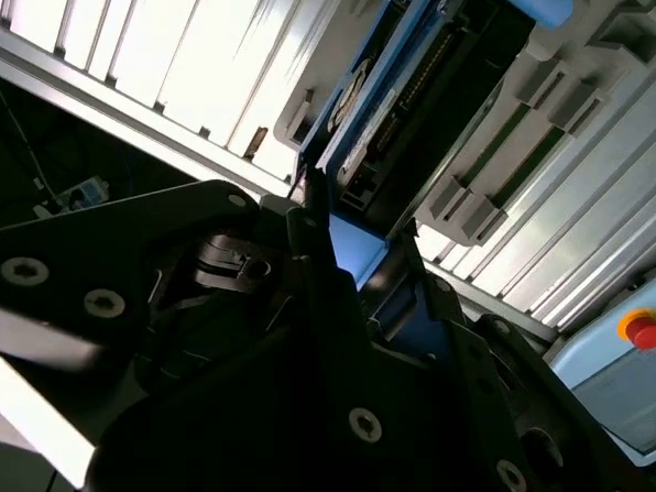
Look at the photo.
Prompt: How far back from the lens is the spot at pixel 260,176? Measure in centimeters. Return JSON.
Response: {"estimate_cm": 37.3}

Prompt: Give me the direct distance from the red button located at 646,332 to the spot at pixel 128,285. Measure in centimeters. Return JSON.
Response: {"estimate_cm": 45.2}

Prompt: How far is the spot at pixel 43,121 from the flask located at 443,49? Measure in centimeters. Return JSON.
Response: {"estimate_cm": null}

Prompt: Guess how far the grey holder plate located at 547,105 is from the lens. Measure in centimeters. Return JSON.
Response: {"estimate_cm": 33.3}

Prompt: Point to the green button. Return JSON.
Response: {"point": null}

